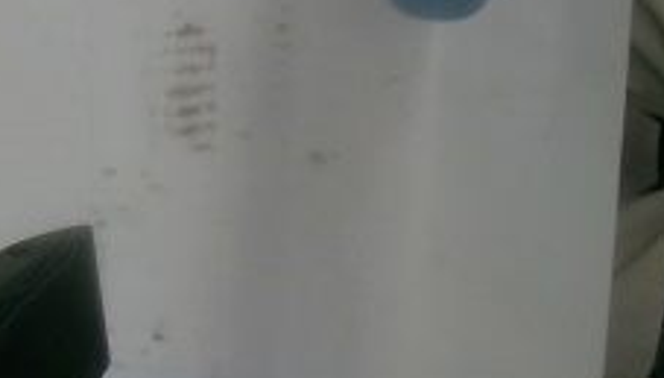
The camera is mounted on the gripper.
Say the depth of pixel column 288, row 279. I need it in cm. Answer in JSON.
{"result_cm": 36.7}
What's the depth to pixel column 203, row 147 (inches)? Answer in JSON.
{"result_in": 14.6}
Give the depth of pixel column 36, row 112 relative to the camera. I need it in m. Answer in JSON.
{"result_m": 0.383}
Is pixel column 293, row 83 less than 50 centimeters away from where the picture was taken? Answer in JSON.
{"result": true}
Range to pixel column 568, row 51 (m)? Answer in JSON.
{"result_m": 0.344}
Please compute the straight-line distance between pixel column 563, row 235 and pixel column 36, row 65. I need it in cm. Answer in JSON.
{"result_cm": 32.1}
